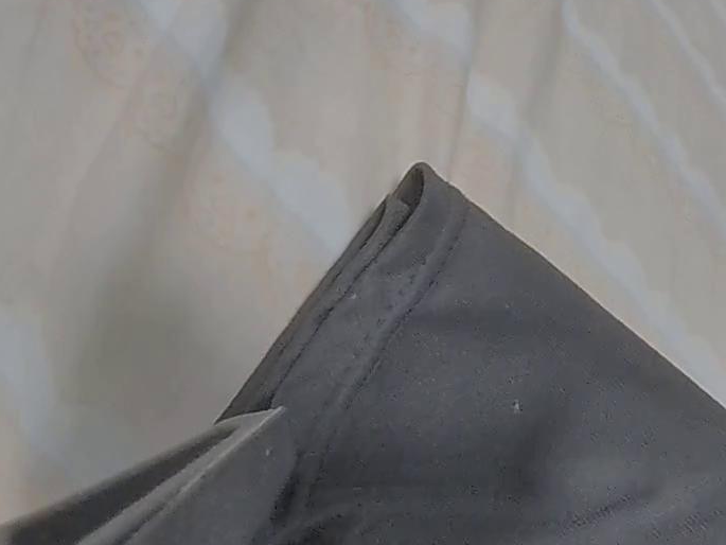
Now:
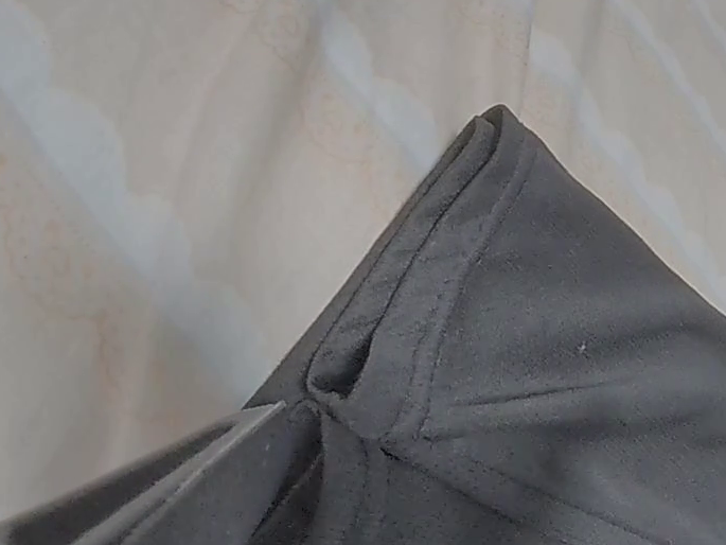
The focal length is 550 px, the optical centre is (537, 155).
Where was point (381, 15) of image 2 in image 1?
[285, 76]
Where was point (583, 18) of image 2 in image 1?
[534, 57]
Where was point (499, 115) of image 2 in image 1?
[418, 183]
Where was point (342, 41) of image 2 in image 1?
[237, 112]
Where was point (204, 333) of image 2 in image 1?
[80, 456]
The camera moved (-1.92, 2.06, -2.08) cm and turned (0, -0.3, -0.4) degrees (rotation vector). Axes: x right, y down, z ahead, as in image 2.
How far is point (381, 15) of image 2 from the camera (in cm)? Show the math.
Same point in image 1: (285, 76)
Lens distortion: too large to triangulate
Depth by eye ≈ 16.0 cm
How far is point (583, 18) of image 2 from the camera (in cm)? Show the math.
Same point in image 1: (534, 57)
Lens distortion: small
Without the rotation = (534, 57) rotated by (0, 0.3, 0.4) degrees = (538, 57)
Disparity in x = 538 - 583 = -45 px
Pixels from centre = 538 - 537 = 1 px
Depth = (focal length × move right - pixels from centre × move ahead) / disparity = (550 × (-1.92) - 1 × (-2.08)) / (-45) = (-1056 - (-2.08)) / (-45) = -1053.92 / (-45) = 23.4 cm
